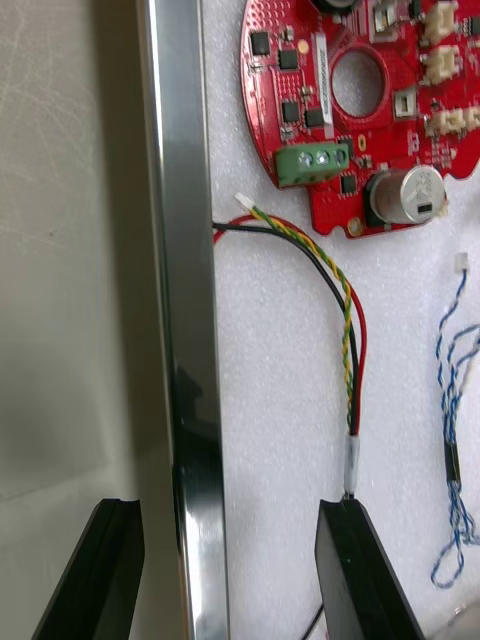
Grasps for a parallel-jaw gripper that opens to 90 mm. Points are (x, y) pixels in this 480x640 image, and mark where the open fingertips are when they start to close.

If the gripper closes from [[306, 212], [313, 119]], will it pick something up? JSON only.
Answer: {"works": true}

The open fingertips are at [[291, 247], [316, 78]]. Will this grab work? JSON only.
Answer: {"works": true}

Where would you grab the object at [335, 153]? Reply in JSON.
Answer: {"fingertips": [[305, 107], [305, 221]]}

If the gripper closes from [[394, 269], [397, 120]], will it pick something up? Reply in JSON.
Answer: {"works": true}

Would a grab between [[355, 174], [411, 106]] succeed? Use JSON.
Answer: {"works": false, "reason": "slips"}

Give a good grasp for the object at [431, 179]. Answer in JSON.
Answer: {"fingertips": [[369, 243], [423, 161]]}

